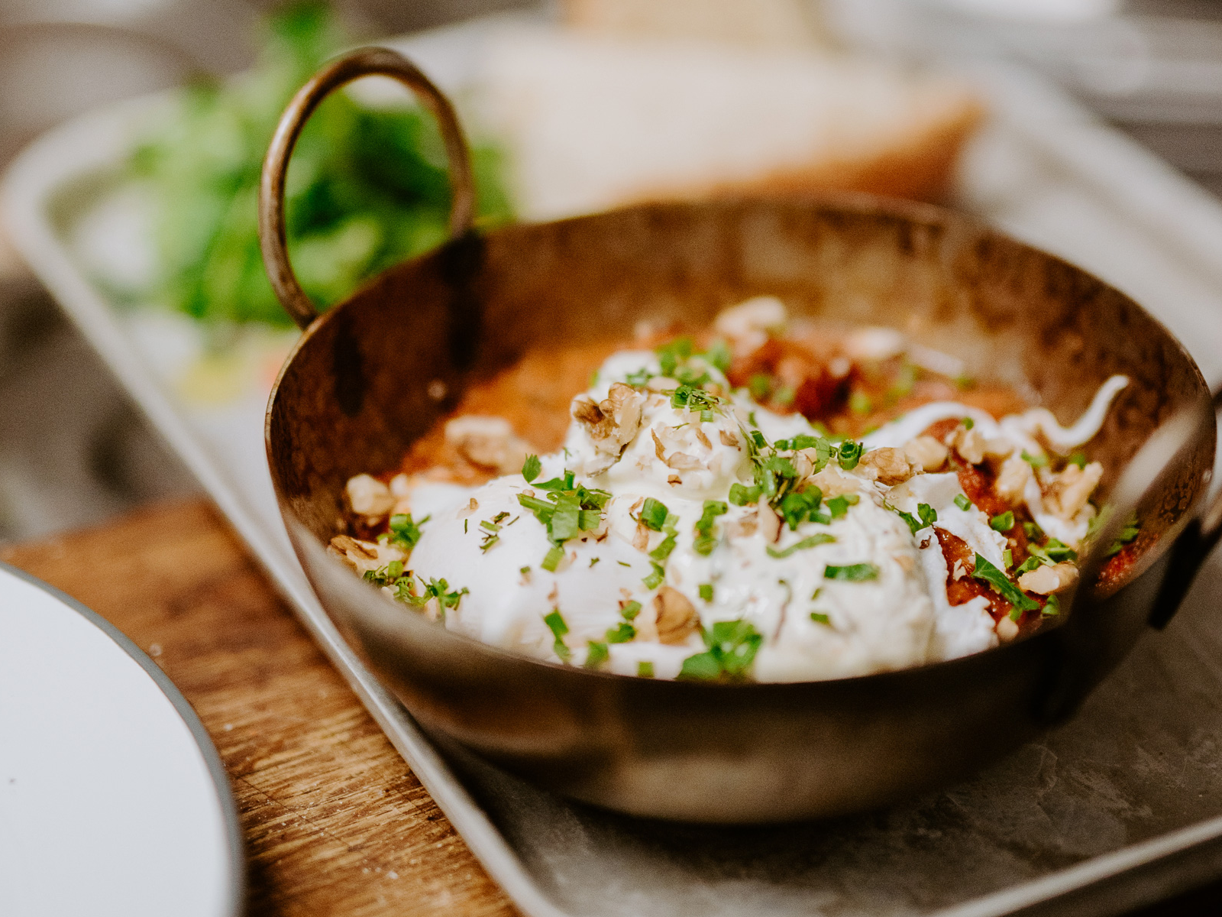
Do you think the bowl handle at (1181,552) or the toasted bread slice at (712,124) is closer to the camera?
the bowl handle
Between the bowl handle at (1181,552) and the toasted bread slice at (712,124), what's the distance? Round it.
24 centimetres
